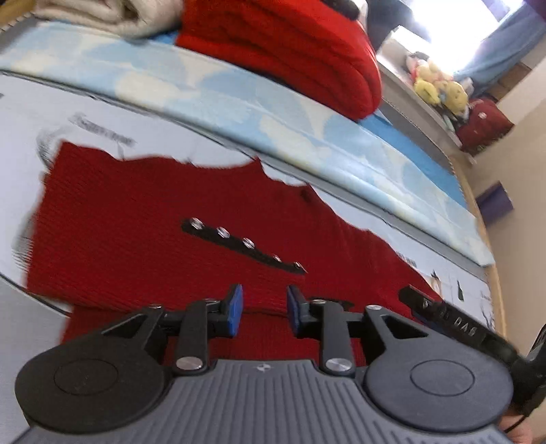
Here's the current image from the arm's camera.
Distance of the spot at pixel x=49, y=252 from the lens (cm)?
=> 18.6
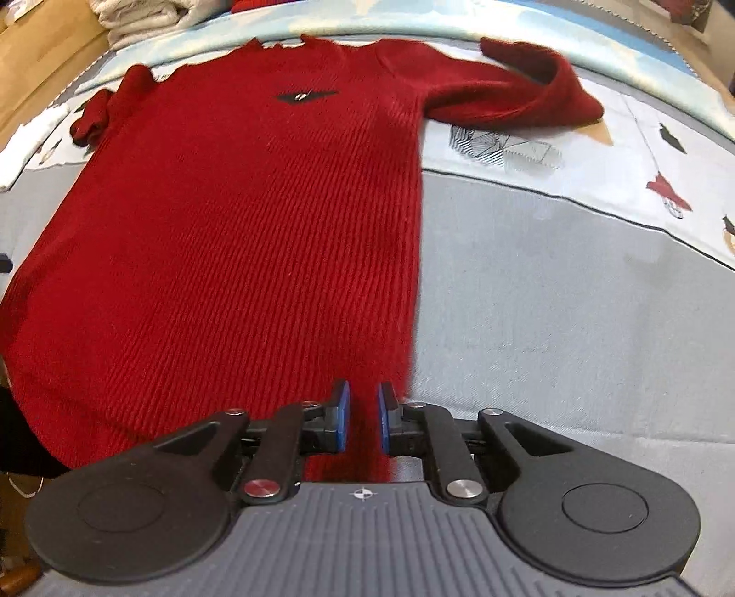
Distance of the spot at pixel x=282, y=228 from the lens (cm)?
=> 26.5
